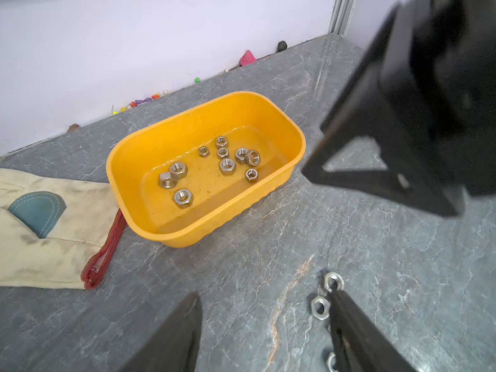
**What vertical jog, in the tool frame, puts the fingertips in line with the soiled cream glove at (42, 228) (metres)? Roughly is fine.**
0.08 metres down

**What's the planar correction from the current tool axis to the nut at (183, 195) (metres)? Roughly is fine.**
0.12 metres left, then 0.07 metres down

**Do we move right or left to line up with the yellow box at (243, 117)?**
Left

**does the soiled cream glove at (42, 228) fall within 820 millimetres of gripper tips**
Yes

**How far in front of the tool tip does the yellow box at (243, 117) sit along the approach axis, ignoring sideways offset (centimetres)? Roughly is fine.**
32 centimetres

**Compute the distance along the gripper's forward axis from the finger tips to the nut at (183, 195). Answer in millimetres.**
204 millimetres

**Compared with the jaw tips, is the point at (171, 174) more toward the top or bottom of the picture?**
Top

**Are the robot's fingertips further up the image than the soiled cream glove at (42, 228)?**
No

